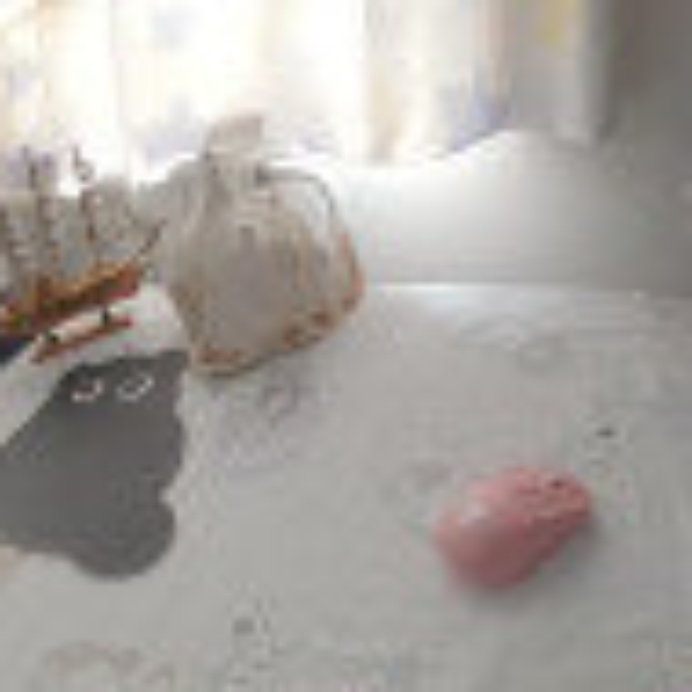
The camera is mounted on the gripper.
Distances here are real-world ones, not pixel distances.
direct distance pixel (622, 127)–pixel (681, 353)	39.2 centimetres
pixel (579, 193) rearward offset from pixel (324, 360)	23.8 centimetres
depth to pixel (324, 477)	46.7 centimetres
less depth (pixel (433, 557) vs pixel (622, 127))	pixel (433, 557)
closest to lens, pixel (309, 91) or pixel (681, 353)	pixel (681, 353)
